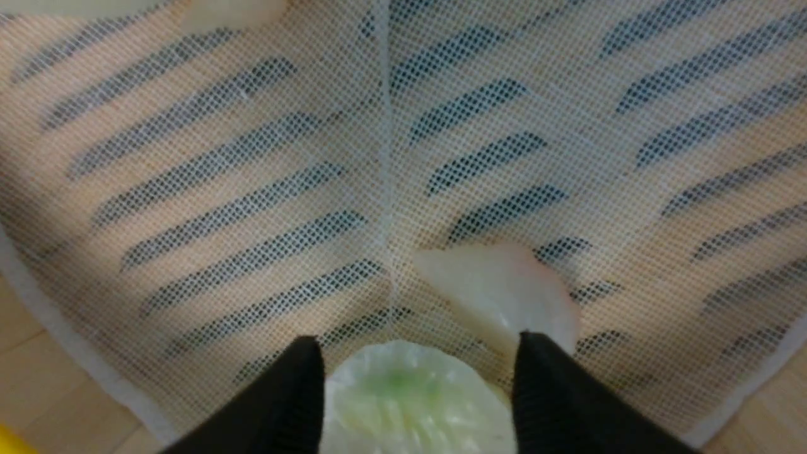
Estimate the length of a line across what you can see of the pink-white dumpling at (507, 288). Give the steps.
True size: about 2.3 cm
Edge pixels: (468, 328), (537, 260)
Size in pixels = sqrt((537 - 468)^2 + (328 - 260)^2) = 97 px
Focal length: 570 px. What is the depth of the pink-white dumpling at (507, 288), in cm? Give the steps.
Distance from the camera = focal length * true size / size in pixels = 570 * 2.3 / 97 = 13.5 cm
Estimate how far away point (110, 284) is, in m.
0.14
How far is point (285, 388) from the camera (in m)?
0.09
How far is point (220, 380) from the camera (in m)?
0.14
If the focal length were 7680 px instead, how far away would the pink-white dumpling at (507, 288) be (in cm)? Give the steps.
Distance from the camera = focal length * true size / size in pixels = 7680 * 2.3 / 97 = 182.1 cm
